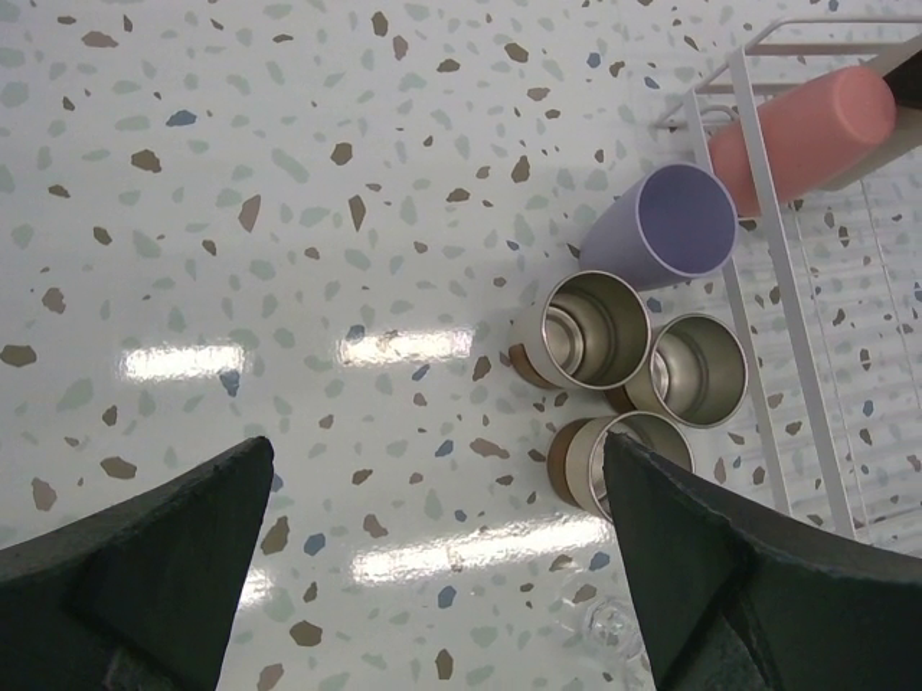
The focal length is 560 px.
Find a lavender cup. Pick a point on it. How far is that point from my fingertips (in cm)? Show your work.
Where the fingertips would meet: at (439, 442), depth ≈ 14.8 cm
Lavender cup: at (667, 233), depth ≈ 41.9 cm
Forward = object depth − fingertip depth = 41.9 − 14.8 = 27.1 cm
Right of the fingertips ≈ 15.6 cm
Down from the fingertips ≈ -11.1 cm
Distance = √(forward² + right² + down²) = √(27.1² + 15.6² + (-11.1)²) = 33.2 cm
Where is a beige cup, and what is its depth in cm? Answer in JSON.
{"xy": [581, 337], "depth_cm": 44.3}
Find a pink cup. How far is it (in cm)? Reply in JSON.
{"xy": [830, 121], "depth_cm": 34.8}
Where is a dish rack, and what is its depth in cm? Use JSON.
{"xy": [830, 339], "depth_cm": 51.4}
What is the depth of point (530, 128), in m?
0.455
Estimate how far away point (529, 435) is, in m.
0.425
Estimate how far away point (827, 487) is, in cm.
37.4
